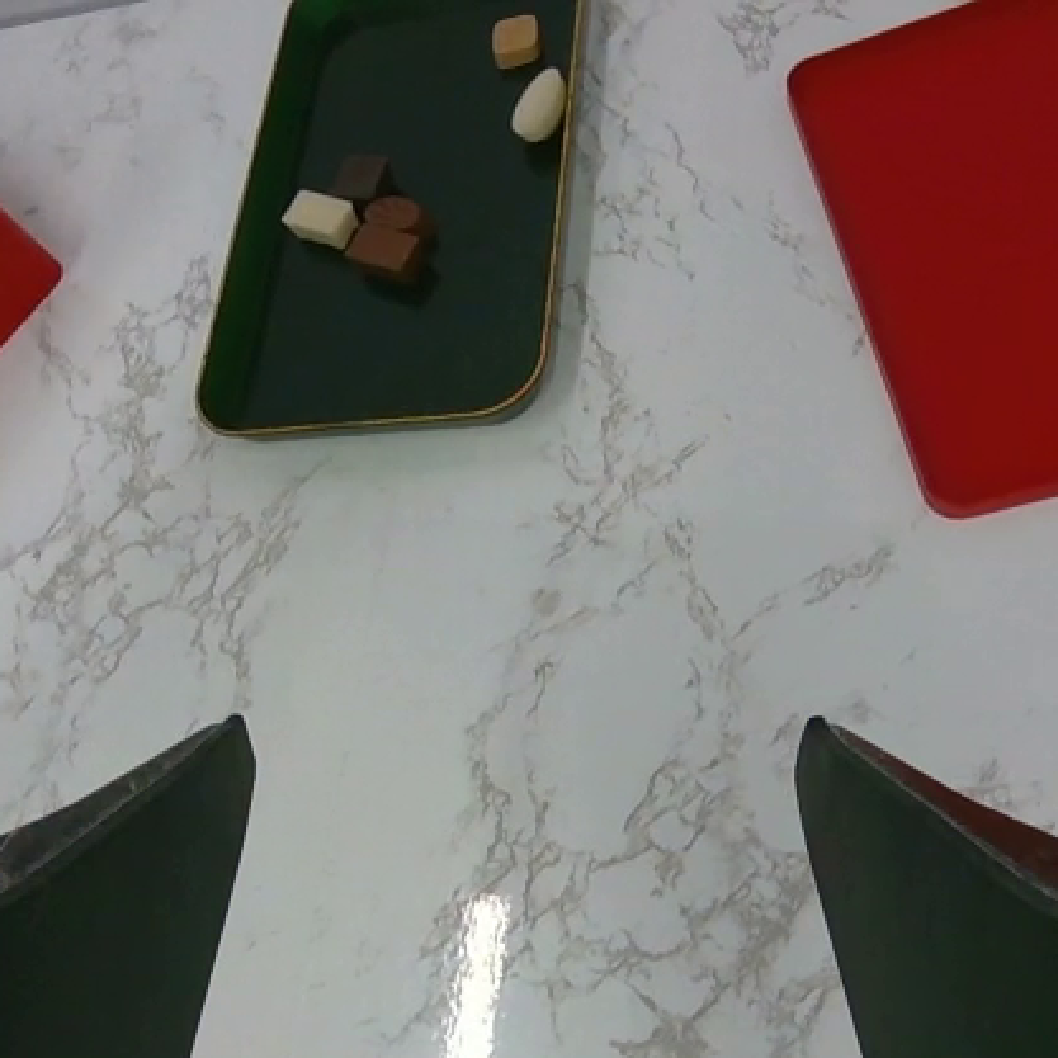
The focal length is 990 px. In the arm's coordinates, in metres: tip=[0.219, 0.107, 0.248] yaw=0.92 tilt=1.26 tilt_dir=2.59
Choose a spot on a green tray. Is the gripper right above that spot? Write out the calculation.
Green tray: at (318, 348)
Where the gripper would land: (719, 901)
Error right in the picture ≈ -0.180 m
Error up in the picture ≈ 0.278 m
Picture right, in the arm's axes = (cos(yaw), sin(yaw)) = (cos(0.92), sin(0.92)) = (0.606, 0.796)
Picture up, in the arm's axes = (-sin(yaw), cos(yaw)) = (-0.796, 0.606)
Move = error right × picture right + error up × picture up = -0.180 × (0.606, 0.796) + 0.278 × (-0.796, 0.606) = (-0.330, 0.025) m
Goal = tip + move = (0.219, 0.107) + (-0.330, 0.025) = (-0.111, 0.132) m
Distance to move = √((-0.330)² + 0.025²) = 0.331 m
Lined up (within 0.02 m)? 0.331 ≥ 0.02, so no
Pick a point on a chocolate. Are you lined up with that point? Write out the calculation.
Chocolate: at (386, 252)
Where the gripper would land: (719, 901)
Error right in the picture ≈ -0.137 m
Error up in the picture ≈ 0.313 m
Picture right, in the arm's axes = (cos(yaw), sin(yaw)) = (cos(0.92), sin(0.92)) = (0.606, 0.796)
Picture up, in the arm's axes = (-sin(yaw), cos(yaw)) = (-0.796, 0.606)
Move = error right × picture right + error up × picture up = -0.137 × (0.606, 0.796) + 0.313 × (-0.796, 0.606) = (-0.332, 0.081) m
Goal = tip + move = (0.219, 0.107) + (-0.332, 0.081) = (-0.113, 0.188) m
Distance to move = √((-0.332)² + 0.081²) = 0.342 m
Lined up (within 0.02 m)? 0.342 ≥ 0.02, so no
